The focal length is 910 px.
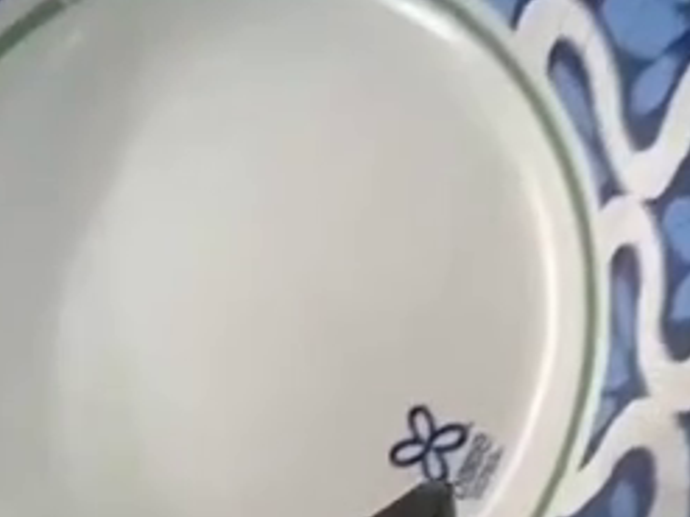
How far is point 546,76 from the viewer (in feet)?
0.431

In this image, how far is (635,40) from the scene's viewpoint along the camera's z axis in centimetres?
10.6

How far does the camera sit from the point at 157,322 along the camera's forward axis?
0.518 feet

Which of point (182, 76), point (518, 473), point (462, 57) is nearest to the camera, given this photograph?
point (518, 473)

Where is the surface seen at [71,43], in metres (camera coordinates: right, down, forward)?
(-0.045, -0.036, 0.174)

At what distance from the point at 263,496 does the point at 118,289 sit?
4.3 centimetres

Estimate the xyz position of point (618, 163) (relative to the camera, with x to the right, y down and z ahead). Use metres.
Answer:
(0.034, -0.012, 0.112)

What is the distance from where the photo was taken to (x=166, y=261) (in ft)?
0.524

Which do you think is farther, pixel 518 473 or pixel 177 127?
pixel 177 127

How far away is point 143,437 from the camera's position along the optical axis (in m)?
0.153

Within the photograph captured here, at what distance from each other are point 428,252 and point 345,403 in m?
0.027

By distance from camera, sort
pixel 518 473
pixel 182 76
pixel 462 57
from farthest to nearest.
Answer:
1. pixel 182 76
2. pixel 462 57
3. pixel 518 473

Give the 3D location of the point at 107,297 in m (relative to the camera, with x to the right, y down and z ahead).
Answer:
(-0.038, 0.007, 0.162)

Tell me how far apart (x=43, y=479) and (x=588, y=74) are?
107mm

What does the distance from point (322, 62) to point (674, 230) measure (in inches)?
2.97

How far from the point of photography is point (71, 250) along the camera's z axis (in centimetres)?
16.6

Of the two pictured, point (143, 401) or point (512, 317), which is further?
point (143, 401)

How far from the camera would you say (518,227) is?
0.449 feet

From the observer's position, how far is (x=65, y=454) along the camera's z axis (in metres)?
0.157

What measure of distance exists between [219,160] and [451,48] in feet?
0.140

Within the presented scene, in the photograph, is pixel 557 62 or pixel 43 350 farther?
pixel 43 350

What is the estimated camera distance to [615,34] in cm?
11.0
